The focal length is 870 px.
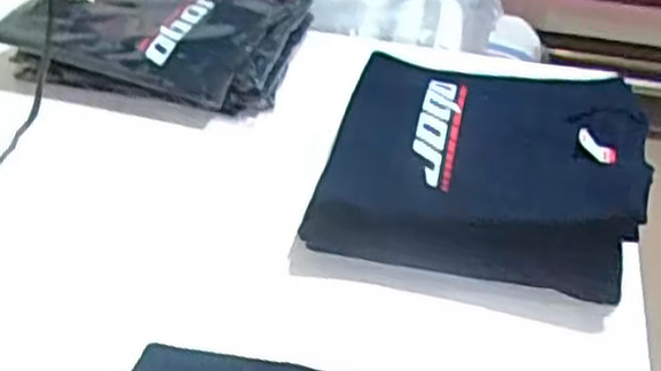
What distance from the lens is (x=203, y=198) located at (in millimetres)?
1099

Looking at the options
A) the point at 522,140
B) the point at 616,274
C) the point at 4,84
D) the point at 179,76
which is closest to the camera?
the point at 616,274

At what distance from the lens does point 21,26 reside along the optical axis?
110.9 cm

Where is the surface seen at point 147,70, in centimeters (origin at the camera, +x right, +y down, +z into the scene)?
(-23.2, -14.6, 111.4)

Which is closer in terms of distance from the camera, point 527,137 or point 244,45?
point 527,137

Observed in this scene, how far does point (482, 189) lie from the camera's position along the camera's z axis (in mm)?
910

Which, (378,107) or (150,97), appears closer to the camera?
(378,107)

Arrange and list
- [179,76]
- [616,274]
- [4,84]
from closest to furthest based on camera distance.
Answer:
[616,274] → [179,76] → [4,84]

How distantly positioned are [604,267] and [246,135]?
0.48 metres

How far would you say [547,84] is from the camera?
3.392ft

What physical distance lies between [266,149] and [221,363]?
39.1 cm

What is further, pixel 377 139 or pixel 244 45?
pixel 244 45

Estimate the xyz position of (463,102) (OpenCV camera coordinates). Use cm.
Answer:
(15.1, -9.4, 97.4)

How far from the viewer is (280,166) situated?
111.6 cm

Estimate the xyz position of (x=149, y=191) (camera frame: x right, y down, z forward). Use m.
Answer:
(-0.221, 0.007, 1.080)

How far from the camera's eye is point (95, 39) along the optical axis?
1.17 m

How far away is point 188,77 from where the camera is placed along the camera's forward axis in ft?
3.56

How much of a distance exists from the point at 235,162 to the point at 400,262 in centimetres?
29.8

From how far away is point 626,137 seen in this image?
37.51 inches

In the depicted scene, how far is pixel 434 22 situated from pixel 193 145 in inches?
17.39

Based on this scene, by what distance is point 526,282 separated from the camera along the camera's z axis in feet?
2.89

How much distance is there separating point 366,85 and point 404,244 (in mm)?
183

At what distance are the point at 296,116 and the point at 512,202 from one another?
35.2 centimetres
